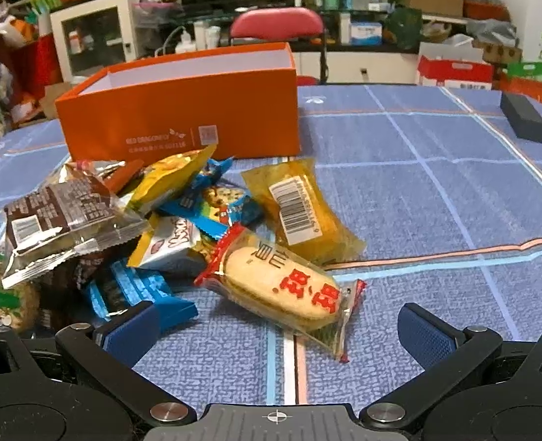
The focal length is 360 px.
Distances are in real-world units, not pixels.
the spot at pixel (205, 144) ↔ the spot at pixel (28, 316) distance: 0.264 m
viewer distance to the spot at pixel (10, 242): 0.201 m
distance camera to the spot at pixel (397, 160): 0.398 m
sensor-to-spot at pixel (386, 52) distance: 1.484 m
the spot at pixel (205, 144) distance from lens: 0.405 m
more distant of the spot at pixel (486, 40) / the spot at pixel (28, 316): The spot at pixel (486, 40)
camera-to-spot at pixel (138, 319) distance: 0.110 m
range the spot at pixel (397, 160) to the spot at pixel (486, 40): 1.541 m
